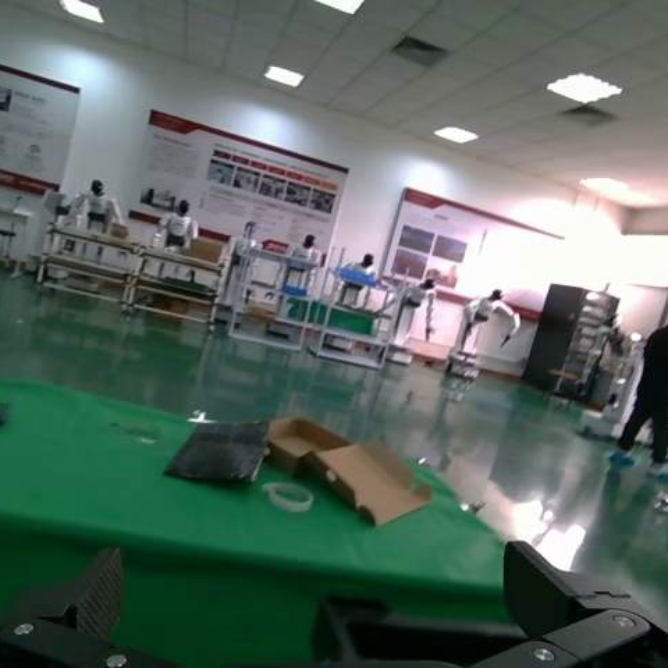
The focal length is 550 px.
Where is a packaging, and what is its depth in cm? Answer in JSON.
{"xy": [361, 472], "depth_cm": 120.4}
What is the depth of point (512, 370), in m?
9.55
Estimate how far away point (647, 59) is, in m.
4.97
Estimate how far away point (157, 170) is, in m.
8.30
